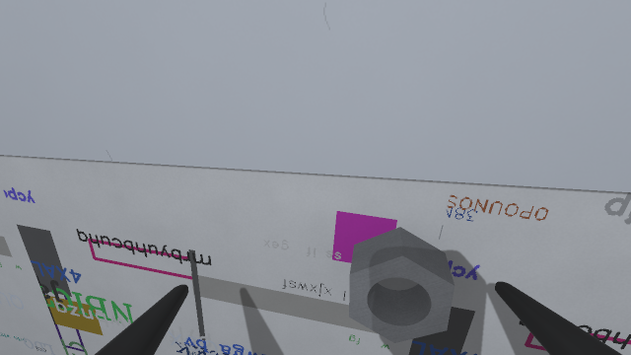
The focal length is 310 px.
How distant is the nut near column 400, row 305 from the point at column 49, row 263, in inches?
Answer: 6.7
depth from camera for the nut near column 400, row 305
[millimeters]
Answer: 114
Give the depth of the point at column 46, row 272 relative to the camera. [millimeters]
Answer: 161
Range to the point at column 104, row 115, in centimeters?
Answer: 11.6
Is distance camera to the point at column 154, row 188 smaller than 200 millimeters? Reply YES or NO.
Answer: YES.
